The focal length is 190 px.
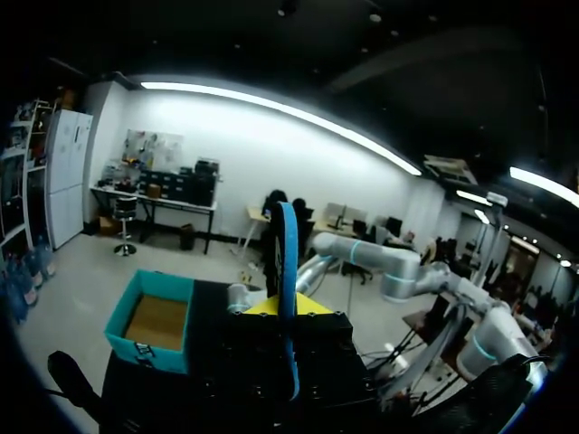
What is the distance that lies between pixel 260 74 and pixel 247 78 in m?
0.210

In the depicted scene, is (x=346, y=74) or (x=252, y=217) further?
(x=252, y=217)

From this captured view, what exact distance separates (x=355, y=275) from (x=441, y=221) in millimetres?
4230

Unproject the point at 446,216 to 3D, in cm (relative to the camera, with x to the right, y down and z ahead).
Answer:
(540.5, -18.7, 499.1)

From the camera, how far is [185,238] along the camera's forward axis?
256.3 centimetres

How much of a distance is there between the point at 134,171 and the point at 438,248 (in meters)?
8.075

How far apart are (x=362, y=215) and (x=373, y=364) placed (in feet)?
11.070

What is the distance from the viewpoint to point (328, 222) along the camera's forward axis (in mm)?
3696

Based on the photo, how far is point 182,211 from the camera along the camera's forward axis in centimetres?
294.8

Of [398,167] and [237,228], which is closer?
[237,228]

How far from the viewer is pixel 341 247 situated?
0.771m

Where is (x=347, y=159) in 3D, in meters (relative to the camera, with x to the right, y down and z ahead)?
(1.171, -1.270, 3.627)

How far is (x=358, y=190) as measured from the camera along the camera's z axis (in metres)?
3.895

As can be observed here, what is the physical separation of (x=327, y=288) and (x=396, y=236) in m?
2.706

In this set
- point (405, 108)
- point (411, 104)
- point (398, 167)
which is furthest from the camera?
point (398, 167)

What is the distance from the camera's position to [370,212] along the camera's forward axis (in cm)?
414.8

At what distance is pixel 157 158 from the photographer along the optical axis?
7.269 ft

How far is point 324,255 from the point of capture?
0.851 m

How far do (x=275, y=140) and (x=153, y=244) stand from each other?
2667 mm

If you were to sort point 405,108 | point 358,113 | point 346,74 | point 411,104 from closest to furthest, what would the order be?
1. point 346,74
2. point 411,104
3. point 405,108
4. point 358,113

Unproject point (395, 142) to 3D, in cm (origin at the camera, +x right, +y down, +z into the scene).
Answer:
(227.7, -171.8, 341.8)

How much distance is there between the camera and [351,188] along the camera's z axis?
3.829 m
